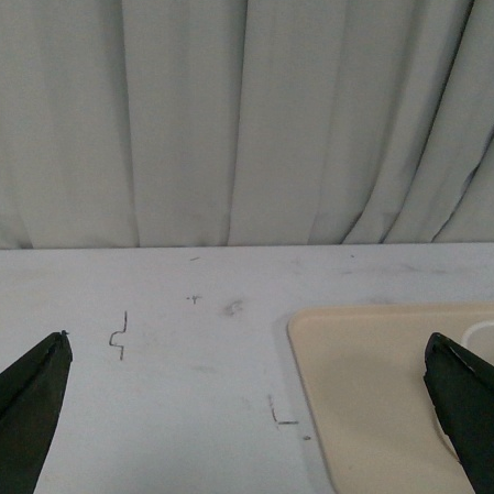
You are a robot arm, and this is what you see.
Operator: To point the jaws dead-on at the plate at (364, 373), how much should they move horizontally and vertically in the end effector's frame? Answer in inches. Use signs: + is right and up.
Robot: [5.8, -9.7]
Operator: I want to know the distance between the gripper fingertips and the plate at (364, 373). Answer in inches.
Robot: 14.0
